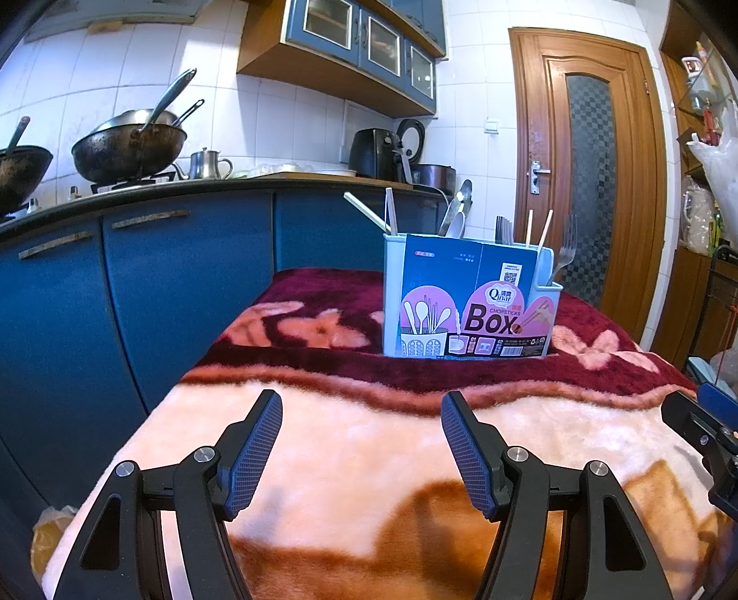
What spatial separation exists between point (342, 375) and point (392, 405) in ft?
0.17

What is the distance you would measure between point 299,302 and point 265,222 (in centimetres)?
30.8

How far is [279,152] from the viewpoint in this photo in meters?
1.12

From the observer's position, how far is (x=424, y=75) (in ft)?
4.25

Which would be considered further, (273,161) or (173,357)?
(273,161)

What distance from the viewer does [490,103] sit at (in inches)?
50.60

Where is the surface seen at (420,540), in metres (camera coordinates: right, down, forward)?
(0.025, 0.111, 0.103)

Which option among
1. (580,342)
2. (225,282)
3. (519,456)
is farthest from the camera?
(225,282)

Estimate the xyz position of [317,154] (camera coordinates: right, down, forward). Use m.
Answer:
(-0.241, -0.694, 1.277)

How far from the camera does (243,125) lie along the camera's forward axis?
94.4 cm

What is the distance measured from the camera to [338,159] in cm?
139.2

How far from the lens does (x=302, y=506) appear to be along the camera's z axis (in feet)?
0.40

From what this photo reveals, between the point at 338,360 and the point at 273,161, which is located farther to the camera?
the point at 273,161

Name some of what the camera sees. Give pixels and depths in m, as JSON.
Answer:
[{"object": "light blue utensil holder", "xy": [467, 301], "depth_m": 0.250}, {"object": "knife", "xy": [455, 215], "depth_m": 0.284}]

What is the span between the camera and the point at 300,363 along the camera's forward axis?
0.823ft

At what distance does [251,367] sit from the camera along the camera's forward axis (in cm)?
24.1

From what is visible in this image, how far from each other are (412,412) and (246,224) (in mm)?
535

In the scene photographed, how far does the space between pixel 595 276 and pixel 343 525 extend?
1.62 meters
